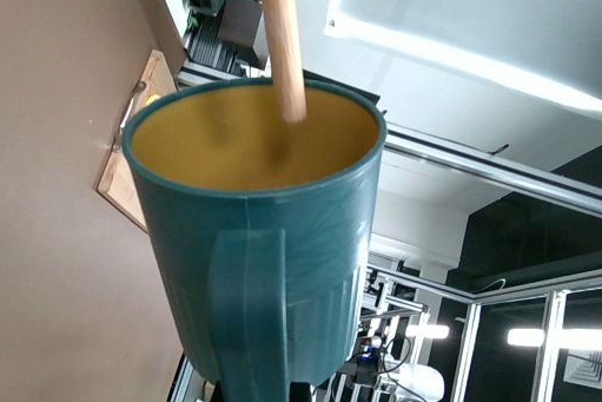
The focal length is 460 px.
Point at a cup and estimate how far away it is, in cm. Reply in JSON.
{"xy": [257, 204], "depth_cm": 10.7}
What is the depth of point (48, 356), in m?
0.659
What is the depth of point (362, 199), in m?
0.124
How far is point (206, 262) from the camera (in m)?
0.118
